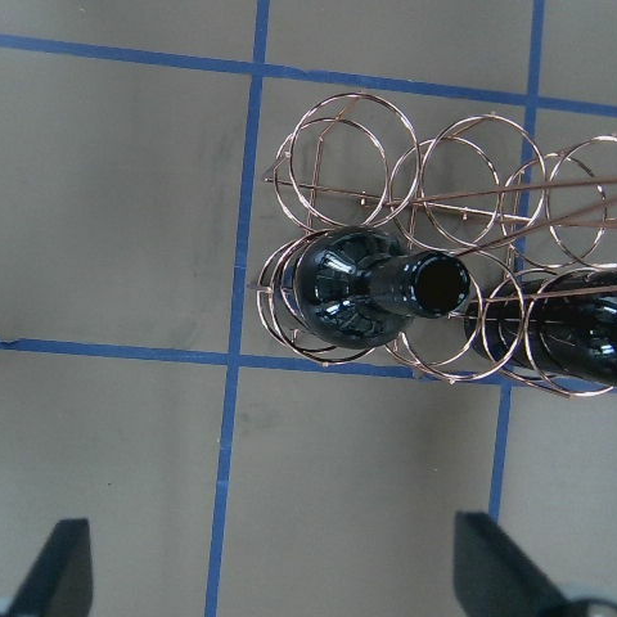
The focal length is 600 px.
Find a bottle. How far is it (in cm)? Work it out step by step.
Pixel: (356, 289)
Edges: (353, 347), (392, 237)
Span in pixels = √((392 - 353)² + (347 - 237)²) = 117 px
Real span ≈ 6.5 cm
Distance from the camera = focal length · real span / span in pixels = 600 · 6.5 / 117 = 33.3 cm
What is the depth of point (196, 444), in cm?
49.6
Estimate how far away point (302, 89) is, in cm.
49.2
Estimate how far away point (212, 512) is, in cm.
49.9
